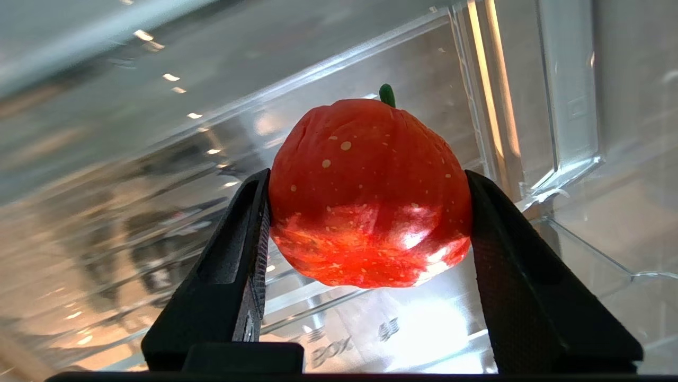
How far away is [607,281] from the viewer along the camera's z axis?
253 mm
